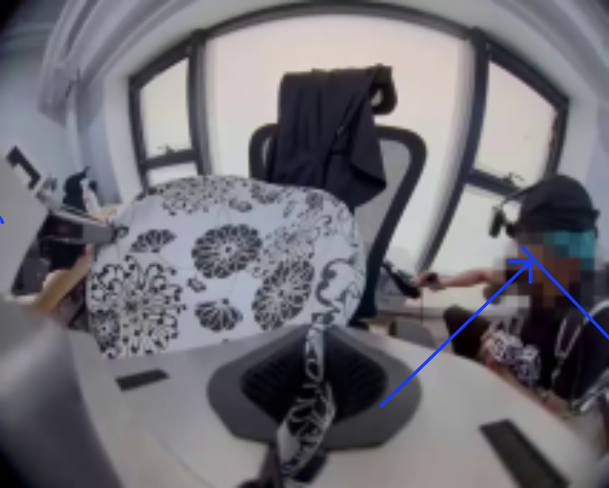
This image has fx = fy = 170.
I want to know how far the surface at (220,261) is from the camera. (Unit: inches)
6.7 inches

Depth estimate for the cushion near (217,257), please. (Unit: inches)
6.9 inches

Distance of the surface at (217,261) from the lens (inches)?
6.8 inches

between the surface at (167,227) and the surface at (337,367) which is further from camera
The surface at (167,227)

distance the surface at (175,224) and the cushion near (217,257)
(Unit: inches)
3.6 inches

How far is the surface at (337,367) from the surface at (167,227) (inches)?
9.9 inches

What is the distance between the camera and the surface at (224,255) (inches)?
6.9 inches

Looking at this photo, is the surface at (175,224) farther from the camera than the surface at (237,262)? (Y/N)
Y

